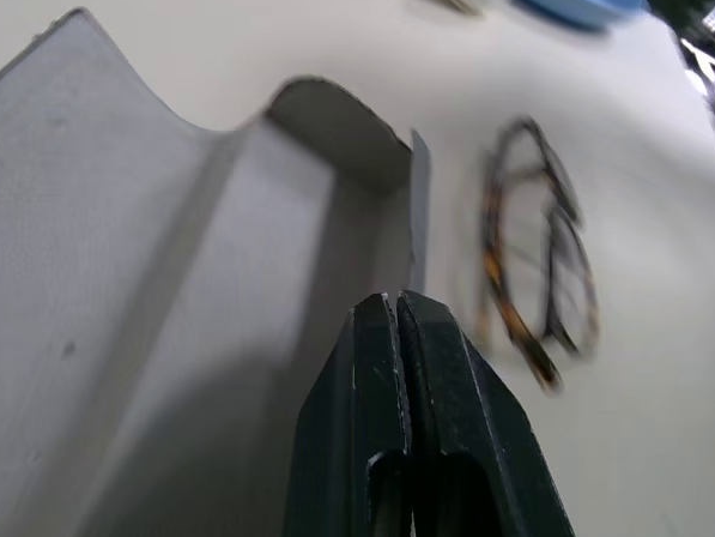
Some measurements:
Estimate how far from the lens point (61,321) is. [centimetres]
Its depth is about 10.1 centimetres.
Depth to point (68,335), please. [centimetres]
10.1 centimetres.
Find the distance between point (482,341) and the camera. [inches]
I'd estimate 5.7 inches.
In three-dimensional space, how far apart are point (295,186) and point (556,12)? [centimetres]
roughly 35.4 centimetres
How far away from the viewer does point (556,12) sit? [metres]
Roughly 0.392 metres.
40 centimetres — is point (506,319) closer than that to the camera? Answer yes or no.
yes
